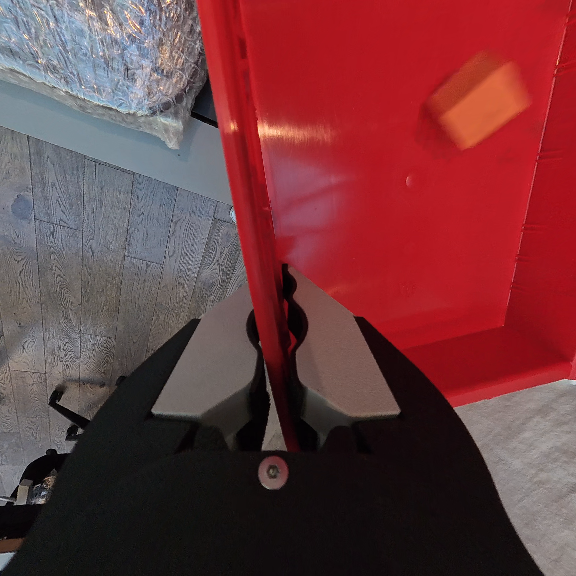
How far from the camera would you say the spot at <19, 179> is?
Answer:
95.0 cm
which one closer to camera, the spot at <558, 279> or the spot at <301, 57>?
Answer:
The spot at <301, 57>
Measure the straight-line distance from the spot at <51, 244> to the spot at <558, 279>.
Answer:
152.1 cm
